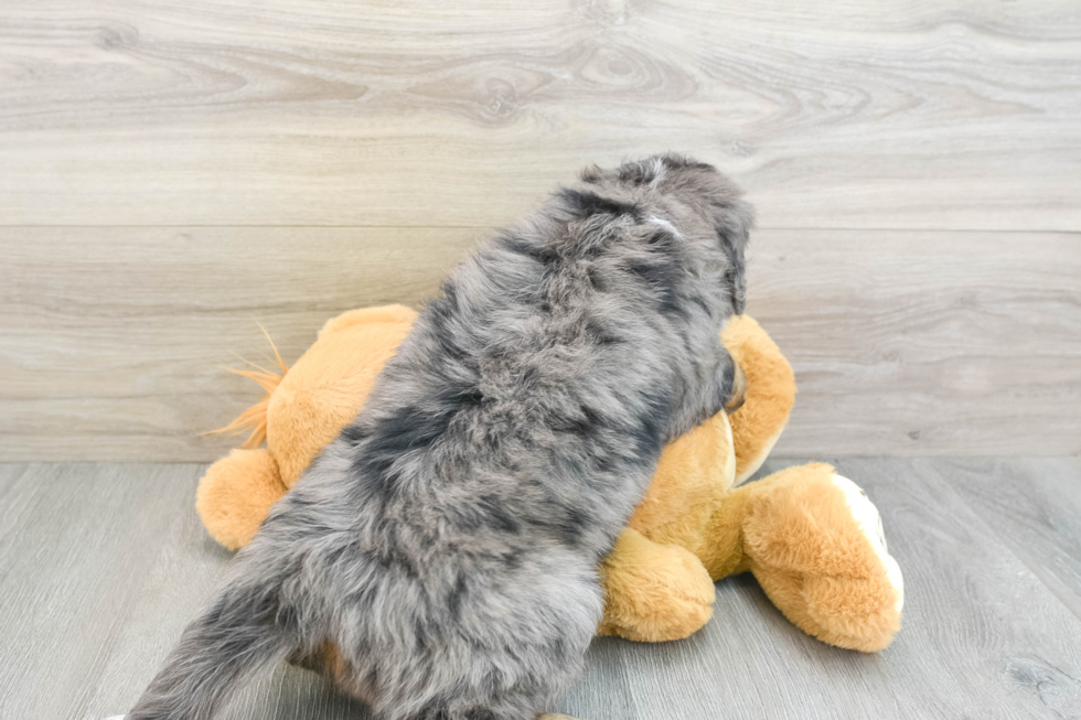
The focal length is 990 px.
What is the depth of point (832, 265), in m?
0.713
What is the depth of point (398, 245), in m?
0.687
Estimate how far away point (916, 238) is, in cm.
71.4
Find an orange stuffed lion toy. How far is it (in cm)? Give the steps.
Location: (665, 526)
Opposite edges: (241, 416), (891, 559)
Span in pixels = sqrt((891 - 241)**2 + (559 - 416)**2) = 666 px
Actual span ~ 40.0 cm
Depth = focal length * actual span / span in pixels = 990 * 40.0 / 666 = 59.5 cm
